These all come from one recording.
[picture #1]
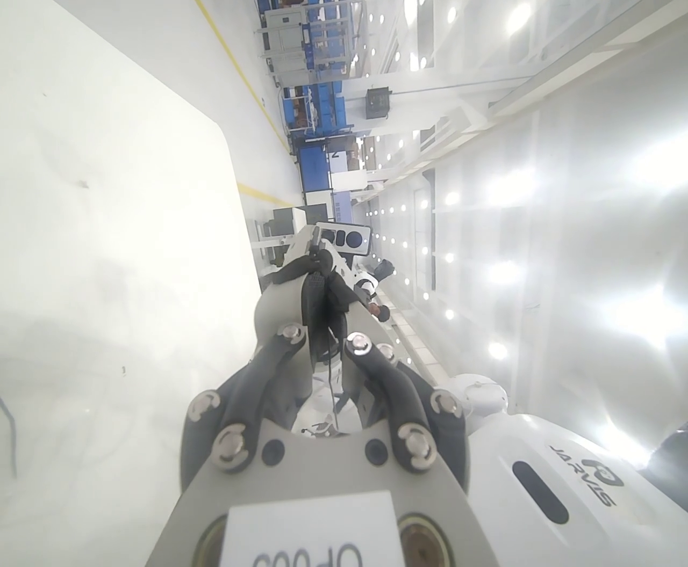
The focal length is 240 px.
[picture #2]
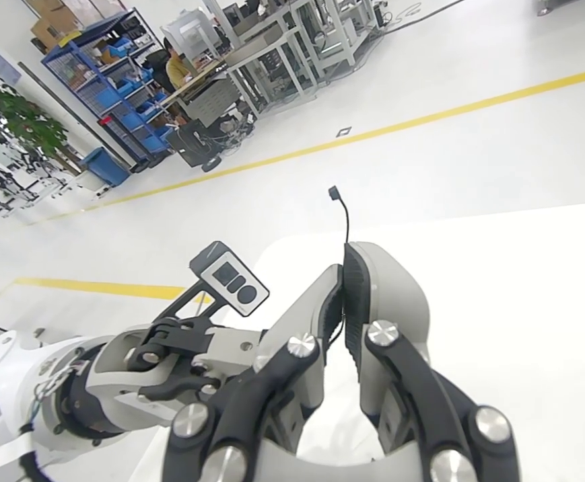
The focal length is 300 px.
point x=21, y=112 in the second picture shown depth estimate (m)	4.9
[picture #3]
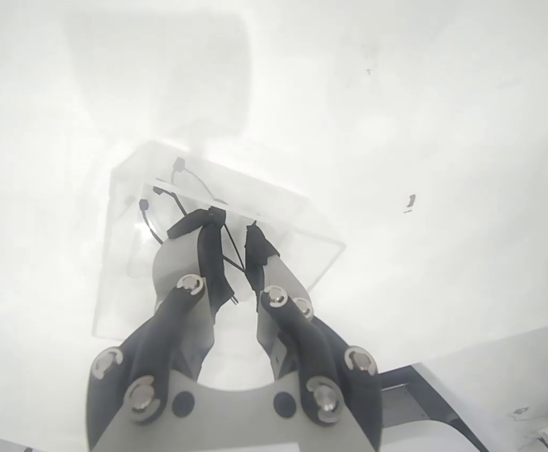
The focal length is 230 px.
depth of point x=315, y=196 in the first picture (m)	5.7
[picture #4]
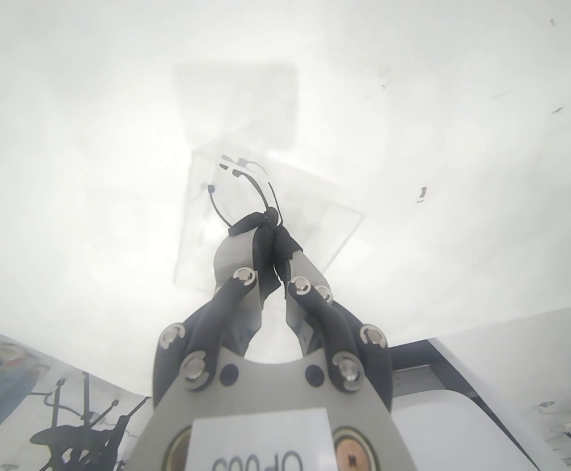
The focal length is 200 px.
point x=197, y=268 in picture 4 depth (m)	0.2
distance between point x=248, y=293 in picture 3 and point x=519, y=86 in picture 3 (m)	0.2
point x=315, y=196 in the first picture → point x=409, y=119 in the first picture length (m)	2.4
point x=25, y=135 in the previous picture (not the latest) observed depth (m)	0.1
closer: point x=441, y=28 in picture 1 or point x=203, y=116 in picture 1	point x=203, y=116 in picture 1
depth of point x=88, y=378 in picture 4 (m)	1.8
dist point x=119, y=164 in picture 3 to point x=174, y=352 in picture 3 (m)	0.1
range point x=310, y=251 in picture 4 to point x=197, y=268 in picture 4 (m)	0.1
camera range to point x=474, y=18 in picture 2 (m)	2.7
